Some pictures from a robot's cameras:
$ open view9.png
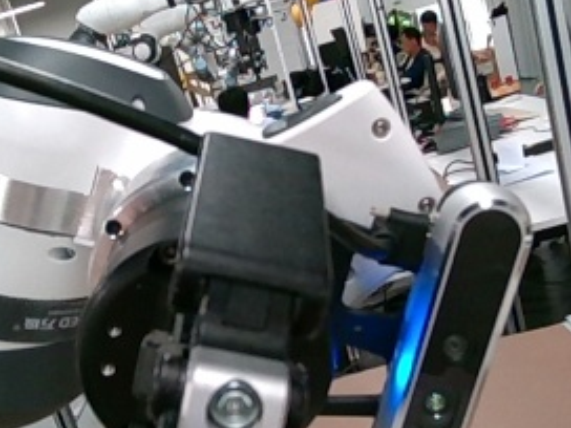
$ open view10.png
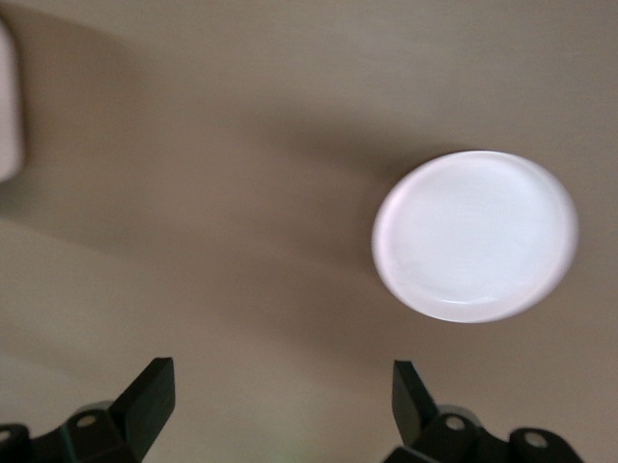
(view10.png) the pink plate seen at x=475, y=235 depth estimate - 38.0cm.
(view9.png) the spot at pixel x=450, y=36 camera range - 193.5cm.
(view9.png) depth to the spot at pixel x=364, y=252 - 23.9cm.
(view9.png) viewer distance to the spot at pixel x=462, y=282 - 23.4cm.
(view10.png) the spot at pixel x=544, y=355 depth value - 41.6cm.
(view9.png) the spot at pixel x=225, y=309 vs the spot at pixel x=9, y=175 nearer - The spot at pixel x=225, y=309.
